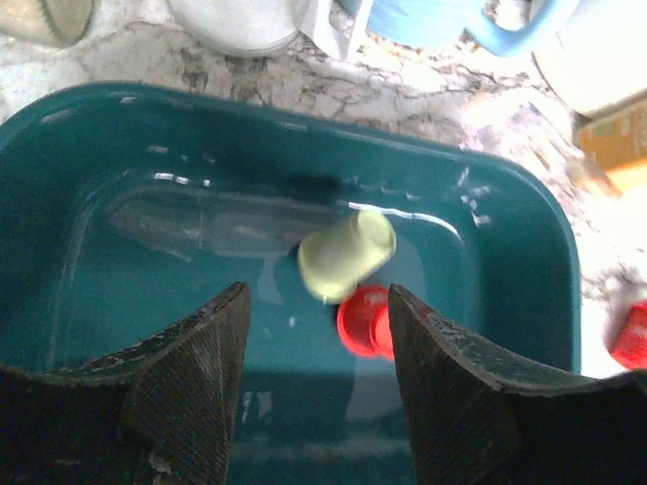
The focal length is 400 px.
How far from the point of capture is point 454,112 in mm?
254

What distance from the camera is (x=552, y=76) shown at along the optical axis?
269 mm

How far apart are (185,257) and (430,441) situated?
0.146 m

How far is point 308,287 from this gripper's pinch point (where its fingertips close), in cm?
6.2

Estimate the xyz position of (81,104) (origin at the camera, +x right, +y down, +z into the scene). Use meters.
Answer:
(-0.085, -0.049, 0.138)

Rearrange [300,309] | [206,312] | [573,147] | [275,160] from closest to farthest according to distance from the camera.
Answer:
[206,312] → [275,160] → [300,309] → [573,147]

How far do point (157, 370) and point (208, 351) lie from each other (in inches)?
0.91

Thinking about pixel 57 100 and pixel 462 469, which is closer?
pixel 462 469

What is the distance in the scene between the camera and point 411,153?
6.74 inches

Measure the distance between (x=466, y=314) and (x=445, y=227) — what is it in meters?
0.053

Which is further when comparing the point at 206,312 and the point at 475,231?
the point at 475,231

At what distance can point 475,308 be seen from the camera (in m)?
0.231

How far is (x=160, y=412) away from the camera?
65mm

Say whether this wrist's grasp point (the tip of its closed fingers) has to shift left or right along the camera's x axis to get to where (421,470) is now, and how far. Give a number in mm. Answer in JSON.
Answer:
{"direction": "right", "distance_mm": 32}

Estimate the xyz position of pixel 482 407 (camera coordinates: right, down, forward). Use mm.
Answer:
(26, 26, 64)

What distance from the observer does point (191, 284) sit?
19.7 centimetres

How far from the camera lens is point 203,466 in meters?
0.090

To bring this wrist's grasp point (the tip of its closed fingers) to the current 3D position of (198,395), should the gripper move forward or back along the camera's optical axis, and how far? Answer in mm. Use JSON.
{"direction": "back", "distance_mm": 65}

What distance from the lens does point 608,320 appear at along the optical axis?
0.876 feet

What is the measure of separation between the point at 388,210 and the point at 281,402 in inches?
4.66

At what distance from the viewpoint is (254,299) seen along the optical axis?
8.02 inches

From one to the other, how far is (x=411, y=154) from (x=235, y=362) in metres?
0.112

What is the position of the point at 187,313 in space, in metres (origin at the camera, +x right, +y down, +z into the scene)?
(-0.067, 0.034, 0.195)

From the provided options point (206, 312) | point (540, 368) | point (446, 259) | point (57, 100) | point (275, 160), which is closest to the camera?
point (540, 368)

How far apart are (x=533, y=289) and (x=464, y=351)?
0.137 m

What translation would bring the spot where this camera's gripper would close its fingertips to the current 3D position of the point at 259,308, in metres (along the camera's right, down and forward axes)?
(-0.027, 0.015, 0.054)
